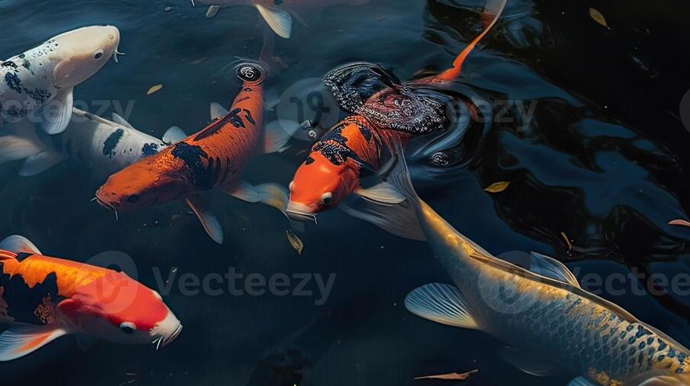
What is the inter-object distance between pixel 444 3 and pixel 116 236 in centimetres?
275

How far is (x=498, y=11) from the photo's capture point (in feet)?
16.7

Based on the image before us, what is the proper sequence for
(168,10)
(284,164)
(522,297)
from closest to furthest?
1. (522,297)
2. (284,164)
3. (168,10)

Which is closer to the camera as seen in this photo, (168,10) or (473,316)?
(473,316)

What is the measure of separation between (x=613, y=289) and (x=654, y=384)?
0.56 meters

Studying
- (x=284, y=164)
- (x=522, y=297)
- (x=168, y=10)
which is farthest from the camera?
(x=168, y=10)

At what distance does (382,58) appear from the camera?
15.7ft

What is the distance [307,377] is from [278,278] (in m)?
0.52

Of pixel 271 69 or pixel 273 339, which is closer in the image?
pixel 273 339

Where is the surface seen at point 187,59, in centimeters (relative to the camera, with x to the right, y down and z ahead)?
(-100, -84, 475)

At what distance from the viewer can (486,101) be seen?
4.58 meters

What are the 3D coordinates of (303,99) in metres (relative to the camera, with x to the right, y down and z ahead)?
(-0.25, -0.55, 4.52)

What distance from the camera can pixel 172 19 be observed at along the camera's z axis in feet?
16.4

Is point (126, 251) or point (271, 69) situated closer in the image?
point (126, 251)

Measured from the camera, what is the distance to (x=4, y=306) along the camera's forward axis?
3.46 metres

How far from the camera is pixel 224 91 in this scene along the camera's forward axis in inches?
178

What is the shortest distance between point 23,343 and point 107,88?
67.5 inches

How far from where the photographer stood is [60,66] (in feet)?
14.1

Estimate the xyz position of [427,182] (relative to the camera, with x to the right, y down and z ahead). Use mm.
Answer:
(428, -59, 4150)

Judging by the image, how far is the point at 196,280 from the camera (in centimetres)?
376

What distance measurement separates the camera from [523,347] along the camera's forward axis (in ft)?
11.8

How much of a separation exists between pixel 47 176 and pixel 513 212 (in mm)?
2491

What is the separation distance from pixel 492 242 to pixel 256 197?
1211 mm
